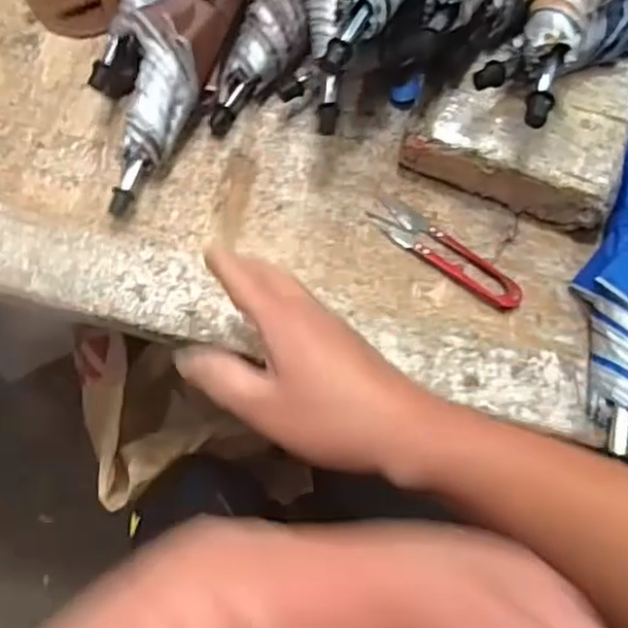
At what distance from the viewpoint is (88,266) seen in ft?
1.466

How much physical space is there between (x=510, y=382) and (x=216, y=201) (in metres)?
0.232

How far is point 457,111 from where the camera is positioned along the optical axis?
46.9cm

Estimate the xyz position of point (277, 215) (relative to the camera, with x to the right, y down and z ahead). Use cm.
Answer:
(-2.7, -6.9, 47.6)

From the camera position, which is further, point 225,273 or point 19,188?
point 19,188

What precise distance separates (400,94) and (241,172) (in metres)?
0.137

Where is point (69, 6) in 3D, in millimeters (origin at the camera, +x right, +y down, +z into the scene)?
(-189, -236, 512)

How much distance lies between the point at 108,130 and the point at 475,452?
34.9cm

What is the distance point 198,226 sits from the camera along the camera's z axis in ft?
1.526

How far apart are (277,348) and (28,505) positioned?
104.6 cm

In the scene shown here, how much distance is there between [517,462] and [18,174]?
14.84 inches

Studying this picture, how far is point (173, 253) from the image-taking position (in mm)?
456

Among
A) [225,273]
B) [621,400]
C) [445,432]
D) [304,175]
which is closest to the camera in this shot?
[445,432]

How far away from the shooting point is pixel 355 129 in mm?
505

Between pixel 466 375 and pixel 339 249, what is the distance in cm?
11.9

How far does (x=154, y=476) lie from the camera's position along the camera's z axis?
2.085ft

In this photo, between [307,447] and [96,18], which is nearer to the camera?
[307,447]

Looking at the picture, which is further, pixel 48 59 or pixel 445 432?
pixel 48 59

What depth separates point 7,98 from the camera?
0.486 meters

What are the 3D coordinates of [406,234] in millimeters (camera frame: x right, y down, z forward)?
(63, -55, 480)

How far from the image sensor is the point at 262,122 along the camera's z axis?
0.501 metres

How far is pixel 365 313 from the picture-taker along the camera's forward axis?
1.511ft

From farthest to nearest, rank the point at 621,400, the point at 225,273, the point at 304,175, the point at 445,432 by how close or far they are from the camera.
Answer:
the point at 304,175 > the point at 621,400 > the point at 225,273 > the point at 445,432
